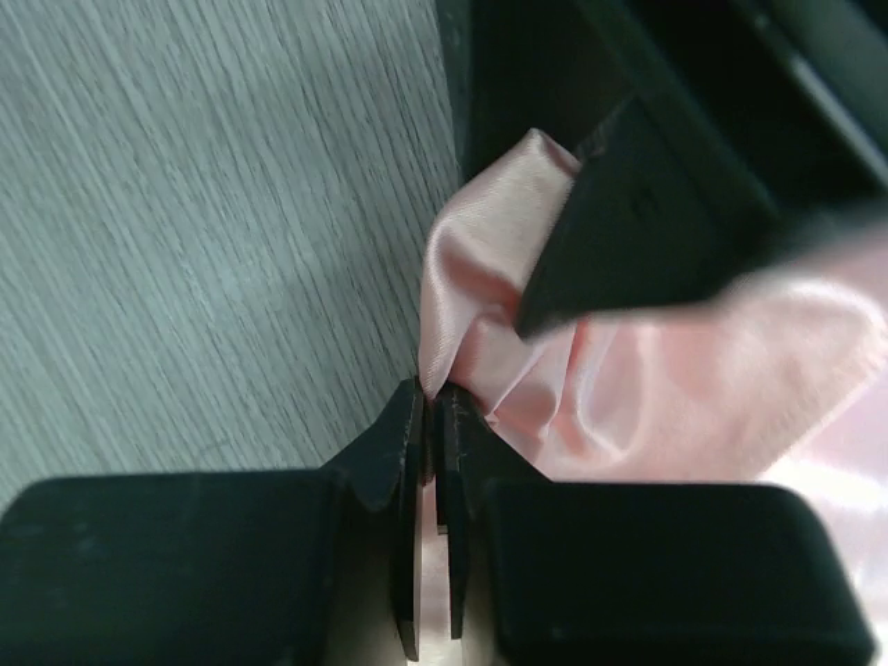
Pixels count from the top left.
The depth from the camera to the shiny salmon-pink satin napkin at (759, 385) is 15.4 cm.
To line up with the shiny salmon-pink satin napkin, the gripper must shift right.
